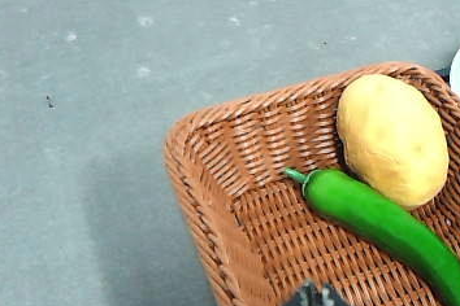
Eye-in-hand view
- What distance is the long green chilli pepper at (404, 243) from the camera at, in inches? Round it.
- It's 14in away.
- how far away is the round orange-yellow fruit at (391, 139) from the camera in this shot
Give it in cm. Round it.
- Its depth is about 36cm.
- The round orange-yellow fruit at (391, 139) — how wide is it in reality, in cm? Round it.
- I'd say 8cm.
